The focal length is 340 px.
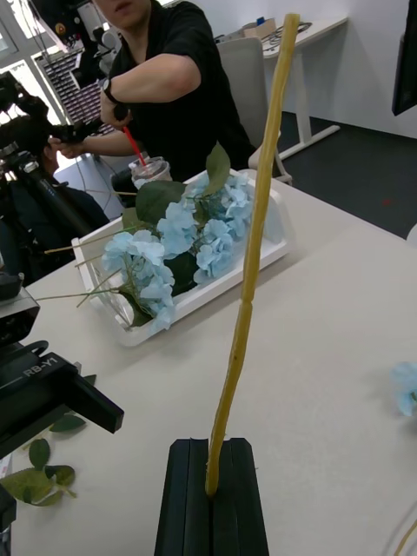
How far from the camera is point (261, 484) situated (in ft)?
1.26

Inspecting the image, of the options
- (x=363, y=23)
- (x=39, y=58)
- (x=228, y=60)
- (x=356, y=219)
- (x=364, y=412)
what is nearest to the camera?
(x=364, y=412)

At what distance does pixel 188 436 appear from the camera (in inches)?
17.84

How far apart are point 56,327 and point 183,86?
27.27 inches

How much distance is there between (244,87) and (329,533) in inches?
49.34

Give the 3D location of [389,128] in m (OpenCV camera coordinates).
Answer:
(1.270, -1.035, 2.313)

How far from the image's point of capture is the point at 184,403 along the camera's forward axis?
492 mm

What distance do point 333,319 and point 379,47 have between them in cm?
232.6

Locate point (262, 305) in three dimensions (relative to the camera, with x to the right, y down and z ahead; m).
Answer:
(0.100, 0.045, 0.583)

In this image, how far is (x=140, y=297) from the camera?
1.794 ft

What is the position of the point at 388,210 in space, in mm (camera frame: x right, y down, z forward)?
(975, -362, 1790)

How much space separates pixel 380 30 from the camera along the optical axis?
6.589 feet

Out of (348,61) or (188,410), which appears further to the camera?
(348,61)

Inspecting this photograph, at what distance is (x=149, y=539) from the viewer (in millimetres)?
379

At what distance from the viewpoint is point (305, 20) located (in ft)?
7.97

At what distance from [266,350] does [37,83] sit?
348.0 cm

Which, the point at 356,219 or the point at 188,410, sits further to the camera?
the point at 356,219

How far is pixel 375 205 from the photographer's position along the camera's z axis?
1.85 m

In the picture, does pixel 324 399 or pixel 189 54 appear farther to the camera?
pixel 189 54

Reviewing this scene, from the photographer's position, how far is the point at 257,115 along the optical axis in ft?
4.01

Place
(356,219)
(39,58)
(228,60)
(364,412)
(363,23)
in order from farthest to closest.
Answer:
(39,58) → (363,23) → (228,60) → (356,219) → (364,412)

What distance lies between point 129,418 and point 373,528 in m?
0.33

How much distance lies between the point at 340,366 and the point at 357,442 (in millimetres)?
101
